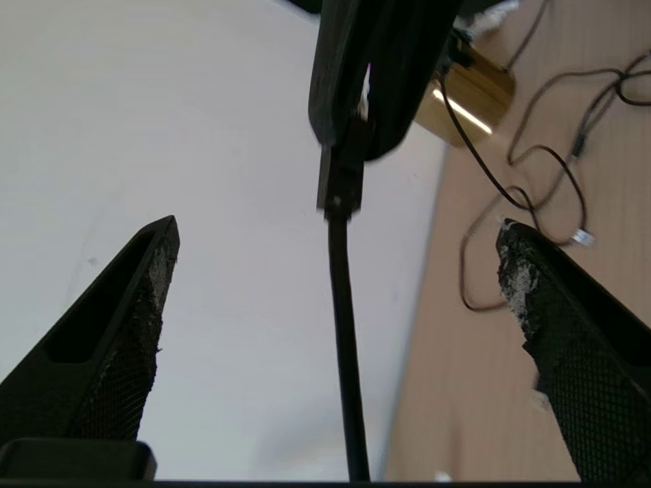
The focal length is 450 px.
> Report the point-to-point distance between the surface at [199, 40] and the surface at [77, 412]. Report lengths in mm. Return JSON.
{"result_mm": 566}
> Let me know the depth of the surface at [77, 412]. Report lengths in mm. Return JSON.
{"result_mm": 64}
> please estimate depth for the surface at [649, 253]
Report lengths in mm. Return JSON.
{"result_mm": 380}
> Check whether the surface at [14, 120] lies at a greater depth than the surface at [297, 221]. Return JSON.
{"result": false}
